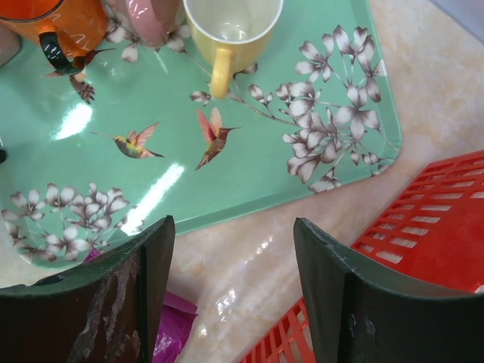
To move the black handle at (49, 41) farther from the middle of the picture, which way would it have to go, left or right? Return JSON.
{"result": "left"}
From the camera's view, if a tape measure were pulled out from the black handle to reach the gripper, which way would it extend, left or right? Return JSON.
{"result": "right"}
